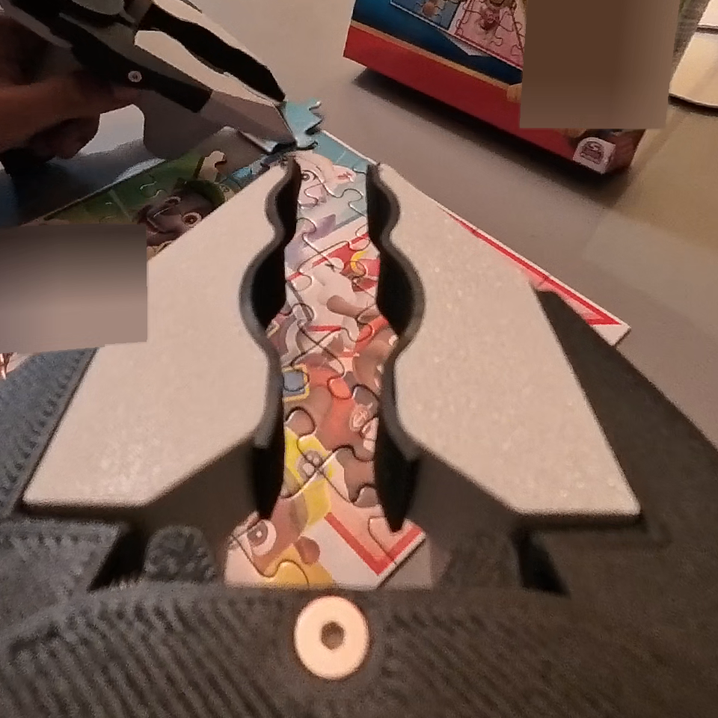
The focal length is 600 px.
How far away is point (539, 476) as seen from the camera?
2.85 inches

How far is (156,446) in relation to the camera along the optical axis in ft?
0.24

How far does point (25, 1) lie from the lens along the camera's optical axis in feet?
0.69

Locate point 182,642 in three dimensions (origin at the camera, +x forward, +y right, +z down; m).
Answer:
(0.056, -0.015, 0.022)

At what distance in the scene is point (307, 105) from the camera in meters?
0.34

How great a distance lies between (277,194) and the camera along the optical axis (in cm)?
11.3

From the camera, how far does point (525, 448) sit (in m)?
0.07

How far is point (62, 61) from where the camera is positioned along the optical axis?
0.25 metres

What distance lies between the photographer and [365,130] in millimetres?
330

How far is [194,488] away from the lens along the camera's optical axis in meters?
0.07
